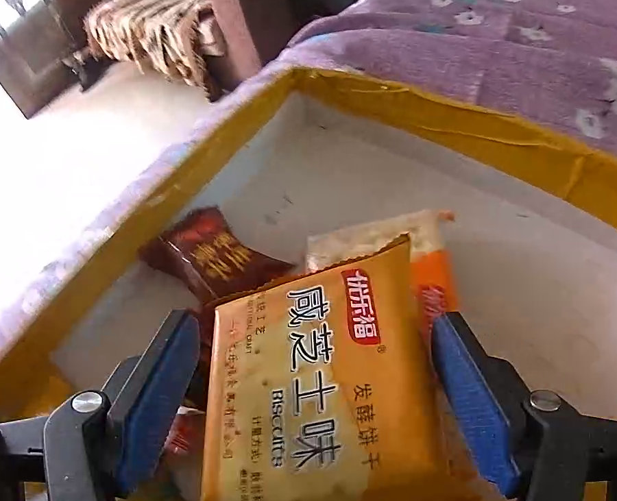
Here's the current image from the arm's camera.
[request] How far would I have to move to get from pixel (170, 212) to the orange biscuit pack at pixel (330, 395) in a straight line in mm?
[reply] 141 mm.
[request] Length of the straight line joining pixel (67, 138) and pixel (88, 413) in mm?
[reply] 2385 mm.
[request] Which sits in front relative to the camera, the orange biscuit pack at pixel (330, 395) or pixel (101, 188)?
[reply] The orange biscuit pack at pixel (330, 395).
[request] Work out how far pixel (492, 461) is from the camera's viewpoint. Measure in mm.
[reply] 68 mm.
[request] What is the distance between pixel (251, 102) and pixel (101, 188), measured point to point in mm?
[reply] 1621 mm.
